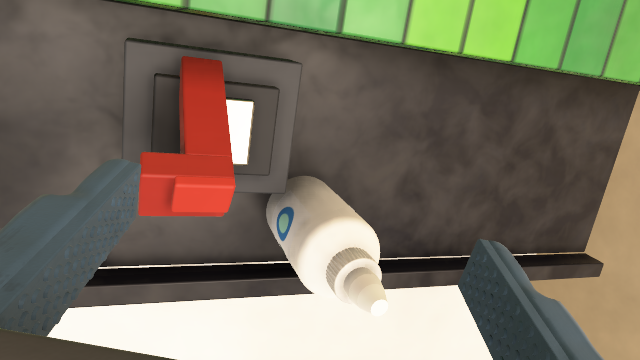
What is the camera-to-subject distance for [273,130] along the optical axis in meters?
0.357

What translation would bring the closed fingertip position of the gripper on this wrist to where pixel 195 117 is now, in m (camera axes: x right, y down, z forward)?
(-0.074, -0.055, 0.134)

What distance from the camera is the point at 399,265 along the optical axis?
48.9cm

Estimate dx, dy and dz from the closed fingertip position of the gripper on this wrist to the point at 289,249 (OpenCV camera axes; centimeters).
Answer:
(-2.0, 3.8, 20.5)

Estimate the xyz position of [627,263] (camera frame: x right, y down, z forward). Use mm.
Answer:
(911, 247, 1362)

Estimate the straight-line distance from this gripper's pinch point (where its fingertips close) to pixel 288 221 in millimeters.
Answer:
221

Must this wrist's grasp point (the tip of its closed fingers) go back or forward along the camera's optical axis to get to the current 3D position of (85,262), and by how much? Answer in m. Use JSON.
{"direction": "back", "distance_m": 0.042}

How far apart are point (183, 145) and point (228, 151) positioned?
1.07 inches

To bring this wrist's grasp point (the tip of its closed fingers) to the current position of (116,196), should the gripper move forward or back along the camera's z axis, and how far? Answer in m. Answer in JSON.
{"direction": "back", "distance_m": 0.027}

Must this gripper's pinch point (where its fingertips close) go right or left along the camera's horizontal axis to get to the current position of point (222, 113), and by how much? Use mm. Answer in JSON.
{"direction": "left", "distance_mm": 59}

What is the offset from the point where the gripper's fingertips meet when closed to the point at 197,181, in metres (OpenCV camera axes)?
(-0.065, -0.015, 0.106)

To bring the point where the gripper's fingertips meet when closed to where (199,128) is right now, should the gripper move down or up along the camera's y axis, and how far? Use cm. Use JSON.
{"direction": "up", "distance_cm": 4.7}

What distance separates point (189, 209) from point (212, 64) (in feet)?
0.358

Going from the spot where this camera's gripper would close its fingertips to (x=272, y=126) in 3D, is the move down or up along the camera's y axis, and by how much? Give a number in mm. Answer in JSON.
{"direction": "up", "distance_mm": 57}

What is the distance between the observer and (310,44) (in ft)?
1.304

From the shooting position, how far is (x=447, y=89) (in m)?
0.458

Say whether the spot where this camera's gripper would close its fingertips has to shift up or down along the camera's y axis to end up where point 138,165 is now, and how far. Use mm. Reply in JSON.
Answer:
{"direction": "up", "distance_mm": 20}

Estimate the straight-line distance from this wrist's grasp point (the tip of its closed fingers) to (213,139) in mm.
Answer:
148

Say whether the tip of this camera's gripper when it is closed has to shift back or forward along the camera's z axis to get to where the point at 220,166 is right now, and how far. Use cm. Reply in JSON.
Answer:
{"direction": "forward", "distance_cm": 11.8}

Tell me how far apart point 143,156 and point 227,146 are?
0.160 feet
